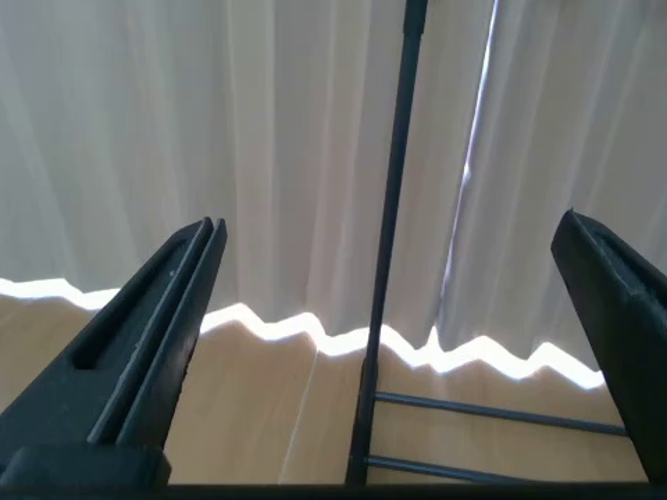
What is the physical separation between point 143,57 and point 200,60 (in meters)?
0.114

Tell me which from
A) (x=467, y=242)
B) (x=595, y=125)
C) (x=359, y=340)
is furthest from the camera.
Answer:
(x=359, y=340)

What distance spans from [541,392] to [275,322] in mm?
653

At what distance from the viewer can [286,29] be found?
0.813 m

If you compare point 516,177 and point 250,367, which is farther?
point 250,367

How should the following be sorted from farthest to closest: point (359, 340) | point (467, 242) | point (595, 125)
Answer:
point (359, 340)
point (467, 242)
point (595, 125)

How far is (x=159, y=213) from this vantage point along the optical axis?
1090 millimetres

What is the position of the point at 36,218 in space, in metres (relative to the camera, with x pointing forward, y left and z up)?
(1.183, 0.752, 0.080)

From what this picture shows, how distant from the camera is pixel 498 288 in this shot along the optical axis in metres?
1.021

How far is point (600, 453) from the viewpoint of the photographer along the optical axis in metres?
0.884

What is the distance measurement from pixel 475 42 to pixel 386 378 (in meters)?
0.719

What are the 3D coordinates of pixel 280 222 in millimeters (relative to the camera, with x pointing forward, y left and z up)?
(1018, 119, 62)

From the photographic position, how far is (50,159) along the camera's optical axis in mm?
1080

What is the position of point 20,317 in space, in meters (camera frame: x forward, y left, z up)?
(1.202, 0.805, -0.173)

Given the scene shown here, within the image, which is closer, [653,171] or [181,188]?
[653,171]

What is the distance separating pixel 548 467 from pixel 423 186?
23.75 inches

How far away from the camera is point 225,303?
1197 mm

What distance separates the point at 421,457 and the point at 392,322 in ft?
1.117

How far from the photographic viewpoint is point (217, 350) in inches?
43.78

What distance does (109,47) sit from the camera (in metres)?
0.918

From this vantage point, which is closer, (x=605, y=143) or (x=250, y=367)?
(x=605, y=143)

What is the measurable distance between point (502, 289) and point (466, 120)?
0.403 metres

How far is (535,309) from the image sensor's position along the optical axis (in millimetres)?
1000
